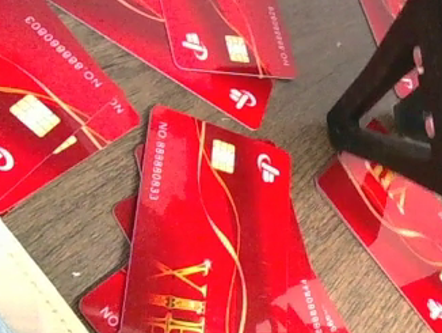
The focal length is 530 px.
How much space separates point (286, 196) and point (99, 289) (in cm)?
7.4

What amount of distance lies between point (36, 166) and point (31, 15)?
0.05m

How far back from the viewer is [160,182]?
169 mm

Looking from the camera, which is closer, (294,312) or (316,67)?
(294,312)

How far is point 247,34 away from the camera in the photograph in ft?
0.70

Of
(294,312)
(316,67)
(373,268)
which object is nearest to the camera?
(294,312)

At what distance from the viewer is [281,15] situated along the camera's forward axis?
226 mm

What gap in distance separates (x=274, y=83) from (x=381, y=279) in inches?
3.44

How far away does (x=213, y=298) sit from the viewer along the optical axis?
162 millimetres

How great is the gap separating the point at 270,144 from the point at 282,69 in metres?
0.04

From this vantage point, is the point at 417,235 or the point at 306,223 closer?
the point at 306,223

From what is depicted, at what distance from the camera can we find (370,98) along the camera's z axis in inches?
7.35

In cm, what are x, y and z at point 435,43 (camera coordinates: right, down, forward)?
(6.0, -3.5, 14.4)

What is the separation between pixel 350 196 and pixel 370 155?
0.02 m

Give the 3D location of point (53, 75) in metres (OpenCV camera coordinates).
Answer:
(-0.048, -0.026, 0.165)

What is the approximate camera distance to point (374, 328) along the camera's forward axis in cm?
19.0

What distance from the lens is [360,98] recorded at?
190 millimetres

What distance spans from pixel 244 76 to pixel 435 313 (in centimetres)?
12.3

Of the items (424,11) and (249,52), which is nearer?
(424,11)

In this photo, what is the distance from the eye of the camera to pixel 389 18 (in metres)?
0.27

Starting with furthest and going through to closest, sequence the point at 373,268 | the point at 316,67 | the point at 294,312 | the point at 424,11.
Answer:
1. the point at 316,67
2. the point at 373,268
3. the point at 294,312
4. the point at 424,11

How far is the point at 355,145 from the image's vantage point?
0.20 metres

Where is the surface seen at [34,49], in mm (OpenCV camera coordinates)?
(-53, -33, 165)
